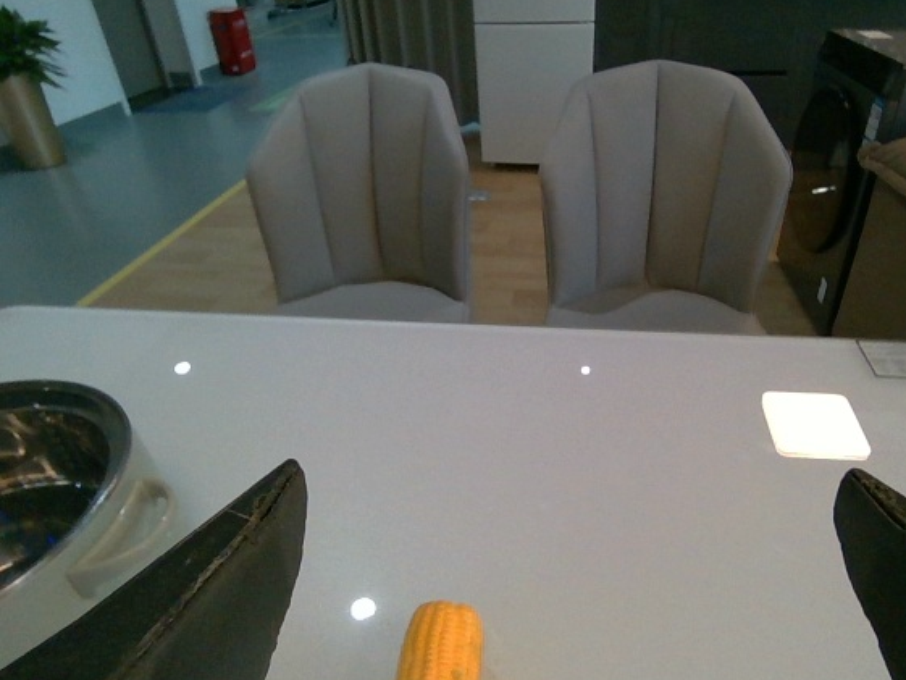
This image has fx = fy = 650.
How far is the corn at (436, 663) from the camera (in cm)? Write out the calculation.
True size ≈ 4.8 cm
Edges: (400, 660), (479, 667)
Size in pixels = √((479 - 400)² + (667 - 660)²) = 79 px
Depth = focal length × true size / size in pixels = 650 × 4.8 / 79 = 39.5 cm
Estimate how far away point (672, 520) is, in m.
0.55
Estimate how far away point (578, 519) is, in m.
0.55
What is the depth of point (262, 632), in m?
0.09
